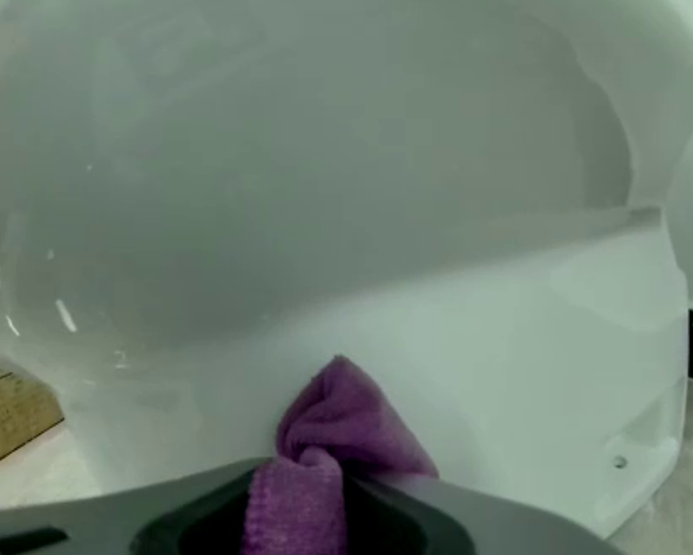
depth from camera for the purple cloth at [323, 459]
It's 82 millimeters away.

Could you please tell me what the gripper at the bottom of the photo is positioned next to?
The gripper is next to a large, glossy white surface.

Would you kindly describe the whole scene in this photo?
A gripper at the bottom of the view holds a bunched-up piece of soft fabric in front of a large, smooth white object with a glossy, curved surface. A shadow falls across the upper part of the white surface, and a small round metallic-looking detail sits near its lower right. A bit of pale floor and a brownish, wood-like piece can be seen at the lower left.

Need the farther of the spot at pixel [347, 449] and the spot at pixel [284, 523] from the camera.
The spot at pixel [347, 449] is the more distant one.

